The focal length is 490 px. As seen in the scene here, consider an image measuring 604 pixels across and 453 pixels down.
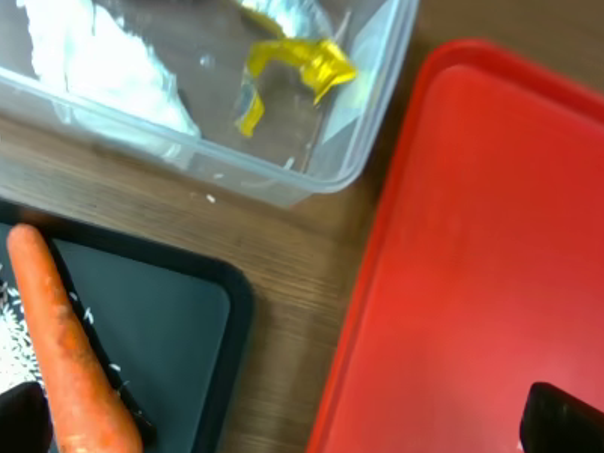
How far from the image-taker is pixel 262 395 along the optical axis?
11.82 inches

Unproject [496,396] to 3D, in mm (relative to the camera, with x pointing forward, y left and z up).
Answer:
(333, -133, -116)

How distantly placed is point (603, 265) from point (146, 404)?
340 mm

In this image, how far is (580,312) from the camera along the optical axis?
36.0 centimetres

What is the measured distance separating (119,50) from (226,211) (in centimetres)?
11.2

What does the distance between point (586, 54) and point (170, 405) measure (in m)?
0.416

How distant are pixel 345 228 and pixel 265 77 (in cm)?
11.6

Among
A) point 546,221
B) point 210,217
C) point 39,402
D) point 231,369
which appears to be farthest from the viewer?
point 546,221

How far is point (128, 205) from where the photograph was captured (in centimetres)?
30.0

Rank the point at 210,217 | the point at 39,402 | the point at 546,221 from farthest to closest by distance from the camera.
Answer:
1. the point at 546,221
2. the point at 210,217
3. the point at 39,402

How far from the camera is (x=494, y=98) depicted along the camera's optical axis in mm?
374

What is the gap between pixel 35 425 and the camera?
0.088 metres

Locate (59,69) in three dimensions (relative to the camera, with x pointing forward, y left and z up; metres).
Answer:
(0.257, 0.129, 0.084)

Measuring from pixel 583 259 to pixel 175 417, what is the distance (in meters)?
0.311

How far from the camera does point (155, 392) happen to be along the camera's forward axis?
0.284m

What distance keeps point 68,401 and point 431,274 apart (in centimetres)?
23.5

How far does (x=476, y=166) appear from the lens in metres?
0.361

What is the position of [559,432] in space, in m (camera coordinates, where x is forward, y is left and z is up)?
(0.083, -0.044, -0.035)

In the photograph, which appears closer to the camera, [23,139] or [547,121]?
[23,139]

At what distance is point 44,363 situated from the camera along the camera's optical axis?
251 mm

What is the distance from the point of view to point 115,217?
0.975ft

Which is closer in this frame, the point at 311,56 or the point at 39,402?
the point at 39,402
